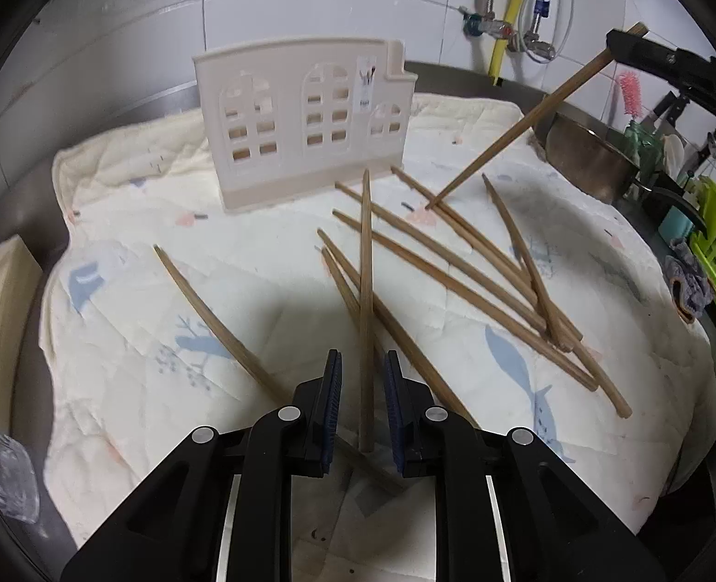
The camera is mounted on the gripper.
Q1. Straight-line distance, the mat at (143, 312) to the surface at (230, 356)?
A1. They're about 82 mm apart.

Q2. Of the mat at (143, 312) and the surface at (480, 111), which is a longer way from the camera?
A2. The farther one is the surface at (480, 111).

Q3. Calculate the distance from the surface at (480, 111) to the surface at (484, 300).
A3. Close to 386 mm.

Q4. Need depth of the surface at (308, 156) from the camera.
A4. The surface at (308, 156) sits about 221 mm away.

